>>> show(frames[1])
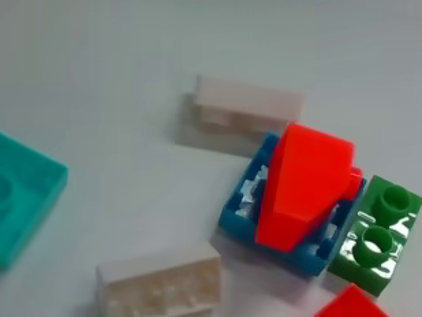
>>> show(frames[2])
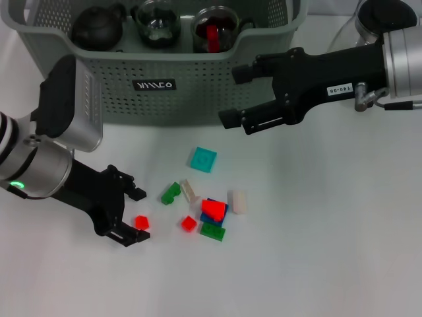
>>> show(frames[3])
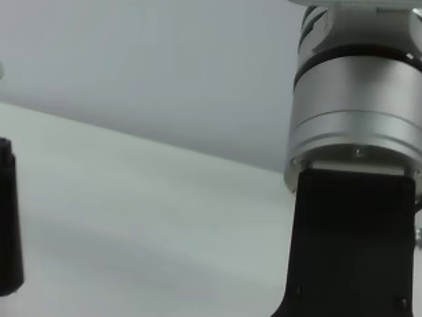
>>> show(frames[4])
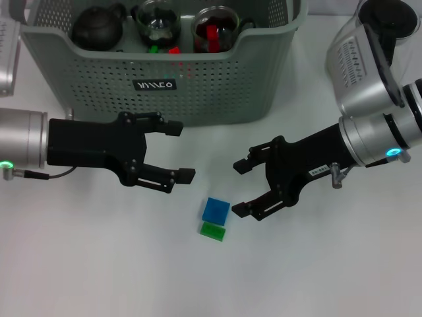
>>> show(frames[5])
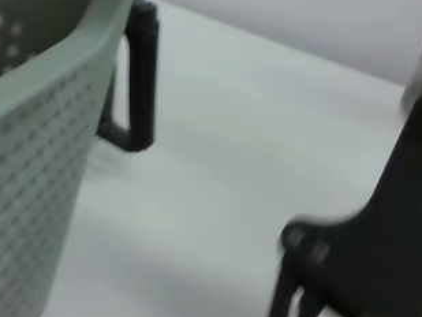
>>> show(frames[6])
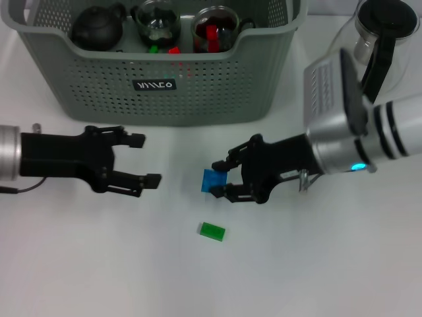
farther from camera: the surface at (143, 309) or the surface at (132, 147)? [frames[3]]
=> the surface at (132, 147)
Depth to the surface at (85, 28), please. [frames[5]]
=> 25.0 cm
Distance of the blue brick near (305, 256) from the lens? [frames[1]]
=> 23.0 cm
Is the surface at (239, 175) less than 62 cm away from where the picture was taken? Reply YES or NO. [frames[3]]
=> NO
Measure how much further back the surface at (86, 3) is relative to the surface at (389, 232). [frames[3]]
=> 50.8 cm
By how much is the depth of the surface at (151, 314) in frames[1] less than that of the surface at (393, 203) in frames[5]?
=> 10.0 cm
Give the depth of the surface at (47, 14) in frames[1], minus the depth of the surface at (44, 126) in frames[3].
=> -54.0 cm
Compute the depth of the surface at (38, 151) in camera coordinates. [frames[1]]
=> 24.2 cm
